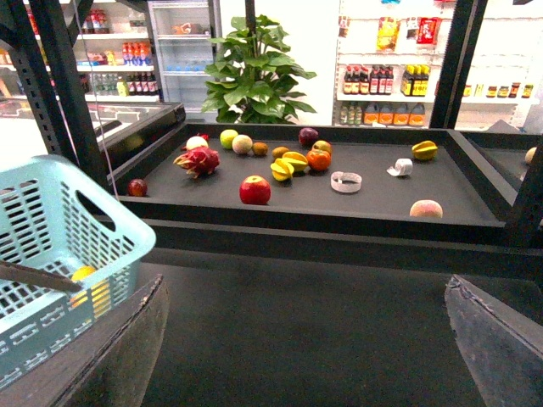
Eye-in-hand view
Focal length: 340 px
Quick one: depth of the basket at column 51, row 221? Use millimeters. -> 681 mm.
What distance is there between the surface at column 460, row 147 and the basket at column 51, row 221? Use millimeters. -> 1343 mm.
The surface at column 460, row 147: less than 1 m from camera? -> No.
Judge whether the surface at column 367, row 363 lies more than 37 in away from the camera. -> No.
